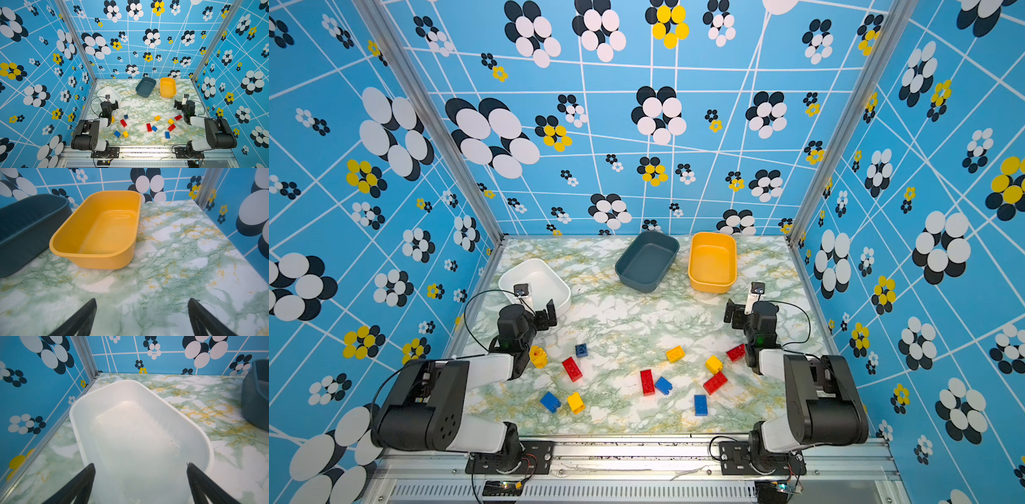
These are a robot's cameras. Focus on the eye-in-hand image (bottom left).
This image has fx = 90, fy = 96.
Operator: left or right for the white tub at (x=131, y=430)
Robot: left
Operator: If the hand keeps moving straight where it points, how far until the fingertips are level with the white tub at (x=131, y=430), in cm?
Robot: 12.4 centimeters
